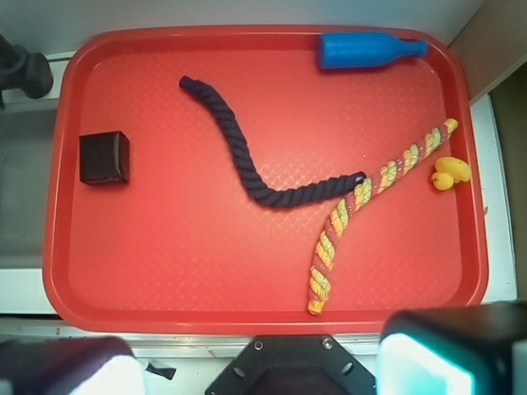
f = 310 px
Measure the width of the red tray from the image. Give it in inches. Format: JSON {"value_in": 15.9}
Can you estimate how wide the blue bottle actually is? Give it in inches. Format: JSON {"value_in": 1.3}
How wide does the hand have to open to take the black box? Give it in inches. Format: JSON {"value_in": 1.7}
If you stretched a string from the red tray @ (168,265) straight to the yellow duck @ (448,174), how long would it be? Give it in inches. Format: JSON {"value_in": 10.8}
